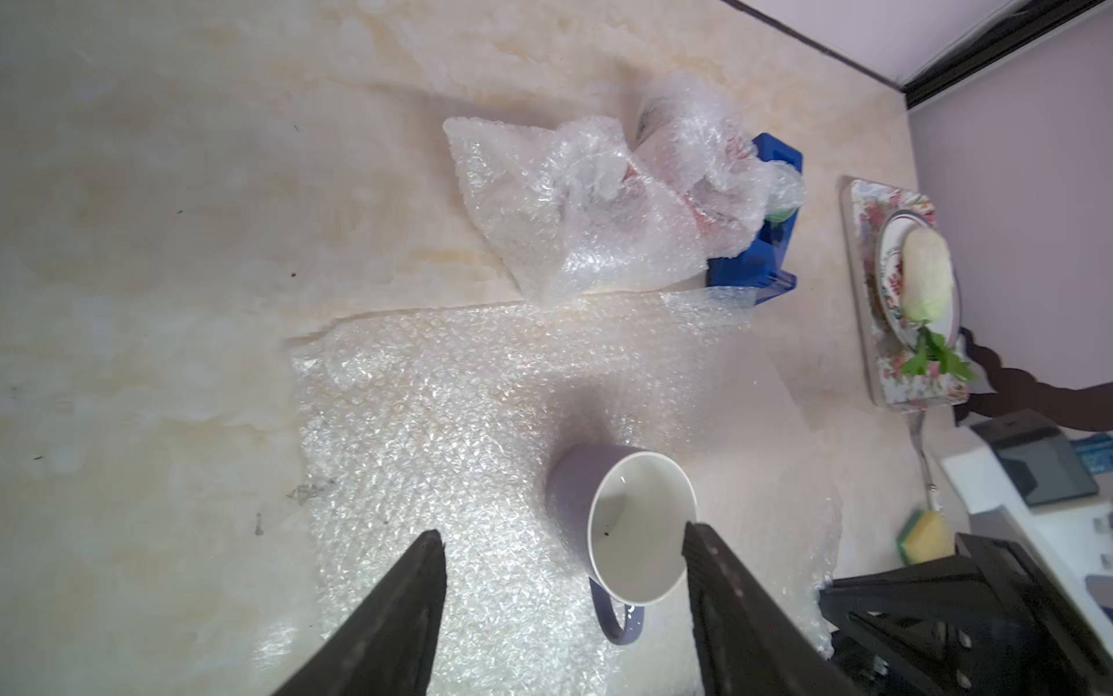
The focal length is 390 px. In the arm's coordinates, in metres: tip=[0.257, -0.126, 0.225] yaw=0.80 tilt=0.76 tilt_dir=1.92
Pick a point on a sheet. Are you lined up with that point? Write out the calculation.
Sheet: at (453, 434)
Spot straight below the gripper: (449, 467)
Error right in the image ≈ 0.002 m
Error up in the image ≈ 0.021 m
Image right, in the arm's axes = (cos(yaw), sin(yaw)) = (cos(0.80), sin(0.80)) = (0.697, 0.717)
Image up, in the arm's axes = (-sin(yaw), cos(yaw)) = (-0.717, 0.697)
Move = error right × image right + error up × image up = 0.002 × (0.697, 0.717) + 0.021 × (-0.717, 0.697) = (-0.014, 0.016) m
Goal = tip + move = (0.257, -0.126) + (-0.014, 0.016) = (0.243, -0.110) m
Length of the move = √((-0.014)² + 0.016²) = 0.021 m
Lined up (within 0.02 m)? 0.021 ≥ 0.02, so no
